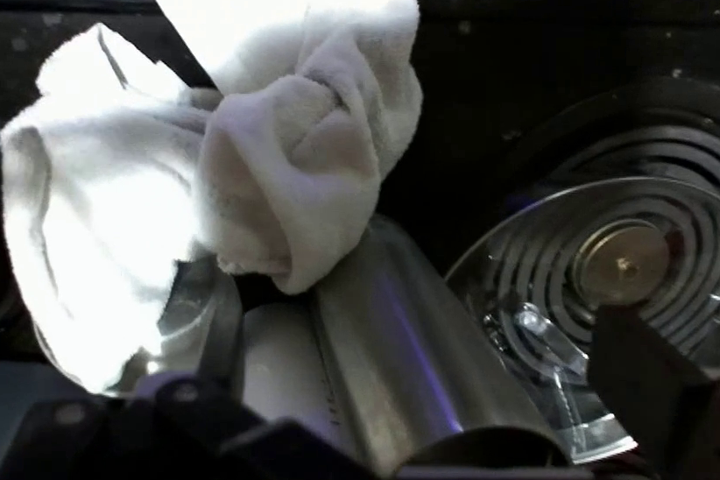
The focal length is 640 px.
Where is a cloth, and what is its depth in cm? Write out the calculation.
Position in the image: (159, 172)
Edges: (3, 165), (393, 165)
Size in the image = 393 - 3 = 390 px
Actual size: about 19.0 cm
Depth = focal length * actual size / size in the image = 640 * 19.0 / 390 = 31.2 cm
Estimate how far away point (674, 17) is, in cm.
36.1
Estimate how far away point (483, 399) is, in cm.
22.8
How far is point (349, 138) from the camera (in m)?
0.304
